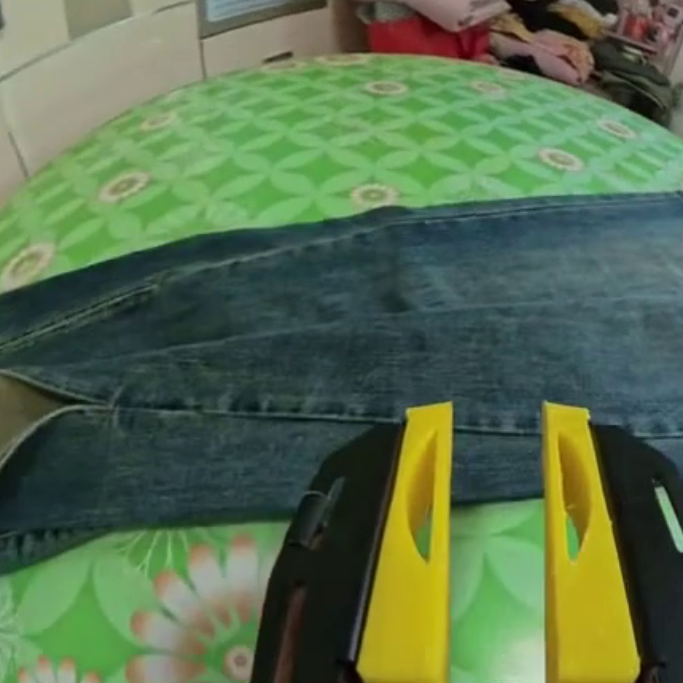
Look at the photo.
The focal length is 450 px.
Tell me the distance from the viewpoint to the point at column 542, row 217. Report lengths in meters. 0.430 meters
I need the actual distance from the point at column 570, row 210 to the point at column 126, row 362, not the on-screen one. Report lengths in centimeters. 44.7 centimeters
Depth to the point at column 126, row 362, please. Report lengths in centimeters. 31.4 centimeters
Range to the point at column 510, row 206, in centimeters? 44.3 centimeters
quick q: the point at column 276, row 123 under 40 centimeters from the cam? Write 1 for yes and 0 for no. 0
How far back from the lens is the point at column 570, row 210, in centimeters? 44.2 centimeters
